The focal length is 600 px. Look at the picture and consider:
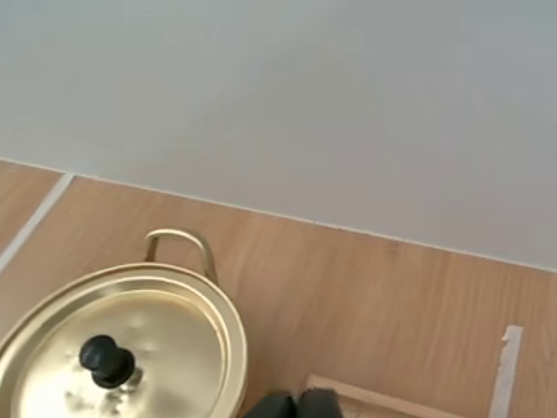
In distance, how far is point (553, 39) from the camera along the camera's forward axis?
1.038 ft

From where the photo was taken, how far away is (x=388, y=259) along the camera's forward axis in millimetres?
493

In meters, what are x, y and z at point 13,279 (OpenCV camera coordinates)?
(-0.230, 0.063, 0.556)

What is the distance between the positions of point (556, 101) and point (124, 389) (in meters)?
0.316

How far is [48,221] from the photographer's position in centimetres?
59.7

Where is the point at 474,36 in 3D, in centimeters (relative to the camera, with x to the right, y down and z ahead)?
(11.1, -9.9, 33.5)

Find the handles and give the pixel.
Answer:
(179, 242)

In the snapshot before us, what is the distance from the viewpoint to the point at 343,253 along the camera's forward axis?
507 millimetres

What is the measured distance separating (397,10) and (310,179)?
0.178 metres

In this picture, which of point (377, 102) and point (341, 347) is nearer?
point (377, 102)

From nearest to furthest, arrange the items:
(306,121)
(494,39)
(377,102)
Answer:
(494,39)
(377,102)
(306,121)

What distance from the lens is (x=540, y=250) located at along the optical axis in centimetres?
44.3

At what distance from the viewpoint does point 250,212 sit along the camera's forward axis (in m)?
0.558

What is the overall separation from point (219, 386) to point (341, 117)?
7.85 inches

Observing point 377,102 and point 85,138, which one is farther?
point 85,138

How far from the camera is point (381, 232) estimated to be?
19.98 inches

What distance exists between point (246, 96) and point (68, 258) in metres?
0.234

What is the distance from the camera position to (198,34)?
1.387 ft
